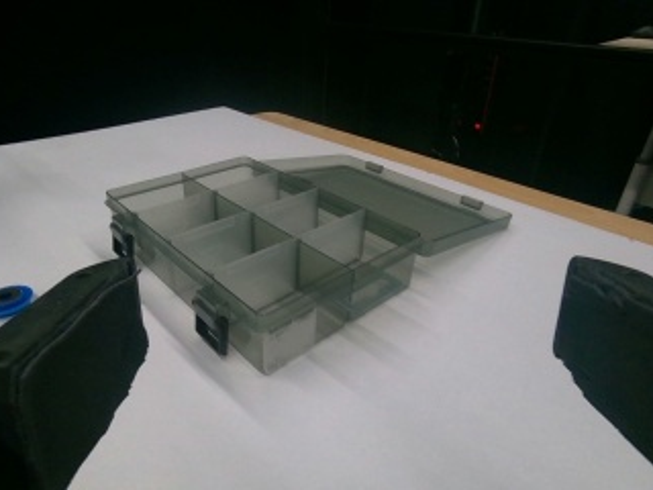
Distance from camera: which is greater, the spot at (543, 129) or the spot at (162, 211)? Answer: spot at (543, 129)
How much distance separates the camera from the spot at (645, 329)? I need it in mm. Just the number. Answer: 69
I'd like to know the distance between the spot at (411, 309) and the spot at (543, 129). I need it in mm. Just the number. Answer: 1609
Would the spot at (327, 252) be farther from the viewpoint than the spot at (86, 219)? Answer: no
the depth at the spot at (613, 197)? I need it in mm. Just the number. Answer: 1659
